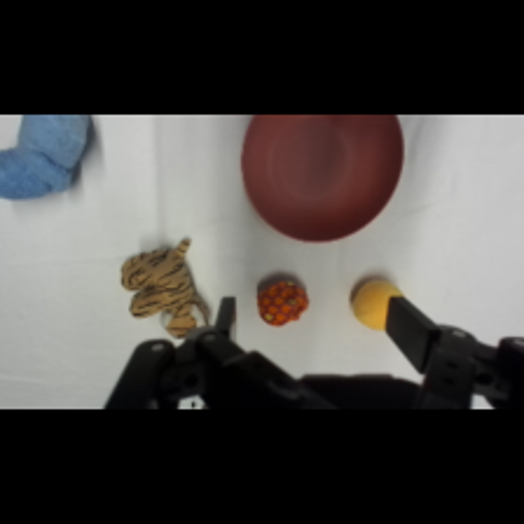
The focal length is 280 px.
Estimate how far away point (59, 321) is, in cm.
44.2
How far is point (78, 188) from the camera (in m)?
0.379
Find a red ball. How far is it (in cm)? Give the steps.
Pixel: (281, 300)
Endpoints: (261, 315), (305, 293)
Span in pixels = sqrt((305 - 261)^2 + (315 - 293)^2) = 49 px
True span ≈ 6.6 cm
Depth = focal length * true span / span in pixels = 280 * 6.6 / 49 = 37.7 cm
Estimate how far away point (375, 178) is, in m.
0.345
